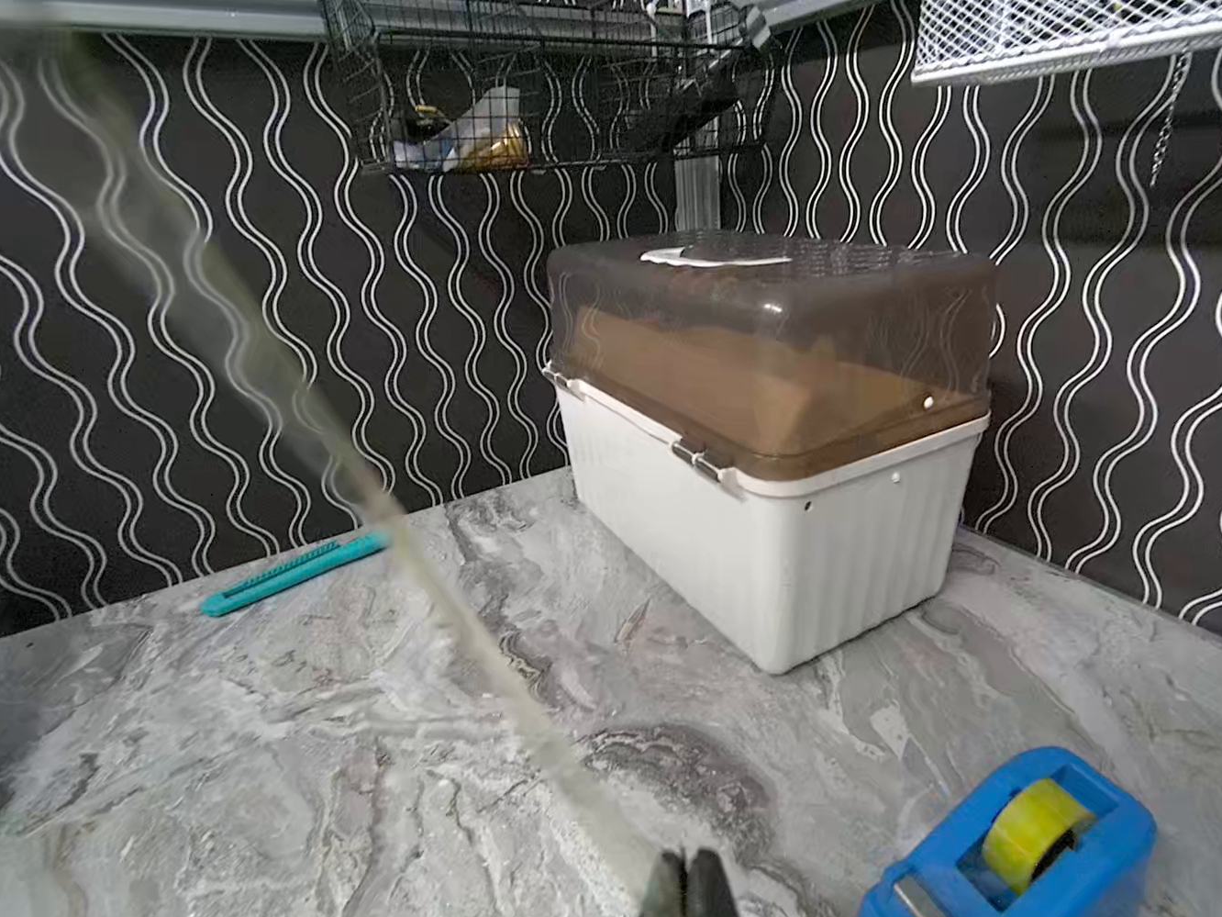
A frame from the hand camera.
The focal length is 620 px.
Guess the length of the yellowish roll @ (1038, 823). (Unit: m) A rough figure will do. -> 0.04 meters.
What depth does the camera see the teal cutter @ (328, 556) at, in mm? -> 541 millimeters.
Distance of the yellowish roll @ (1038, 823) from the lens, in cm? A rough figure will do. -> 23 centimeters.
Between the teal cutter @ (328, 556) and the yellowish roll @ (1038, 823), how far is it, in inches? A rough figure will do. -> 22 inches.
